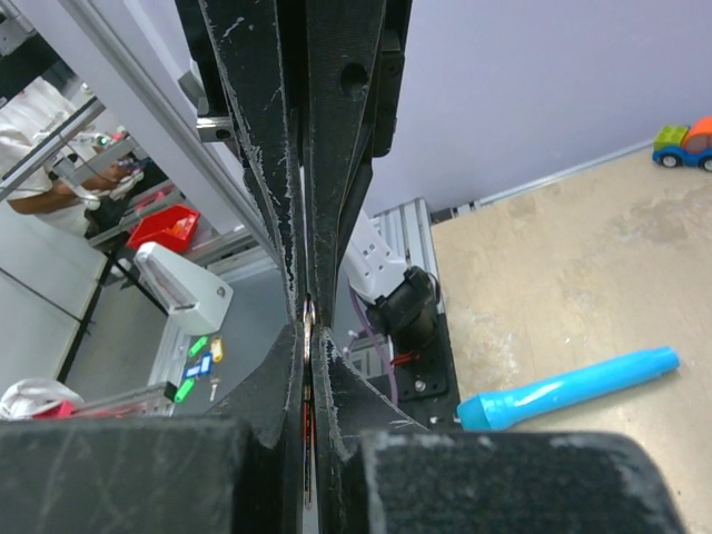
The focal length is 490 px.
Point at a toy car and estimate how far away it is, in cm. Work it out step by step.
Location: (705, 145)
Opposite edges: (699, 120), (699, 166)
Span in the image = 166 - 120 = 46 px
Real span ~ 6.0 cm
Depth = focal length * real span / span in the image = 490 * 6.0 / 46 = 63.9 cm
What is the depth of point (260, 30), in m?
0.13
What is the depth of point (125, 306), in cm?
286.3
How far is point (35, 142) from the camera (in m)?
1.52
